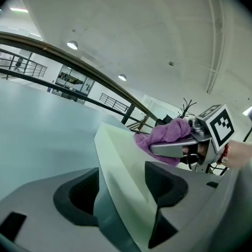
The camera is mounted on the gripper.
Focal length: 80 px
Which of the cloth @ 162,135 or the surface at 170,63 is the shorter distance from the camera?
the cloth @ 162,135

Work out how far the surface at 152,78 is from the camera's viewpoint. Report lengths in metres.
3.668 metres

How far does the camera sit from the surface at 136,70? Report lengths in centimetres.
375.3 centimetres

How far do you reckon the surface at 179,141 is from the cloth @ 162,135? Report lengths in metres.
0.039 metres

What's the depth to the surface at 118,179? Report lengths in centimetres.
11.5 centimetres

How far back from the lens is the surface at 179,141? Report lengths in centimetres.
14.1 centimetres

